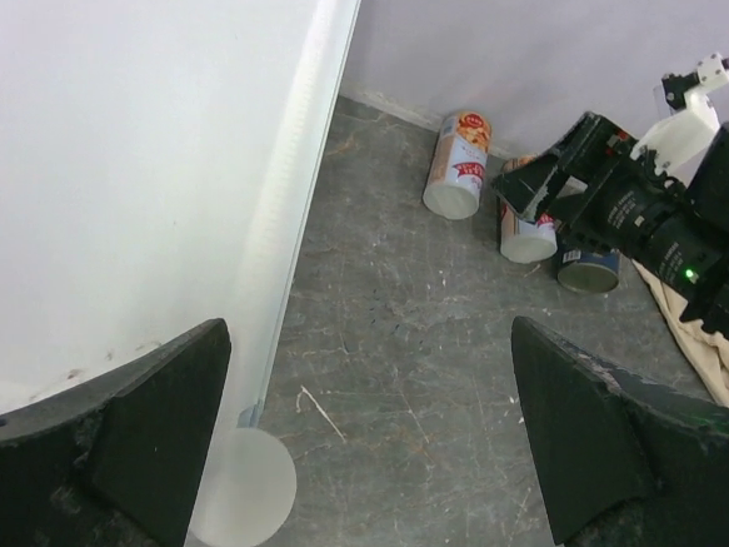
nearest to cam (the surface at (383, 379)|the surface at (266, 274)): The surface at (266, 274)
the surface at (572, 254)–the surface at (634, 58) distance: 9 in
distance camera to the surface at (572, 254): 23 in
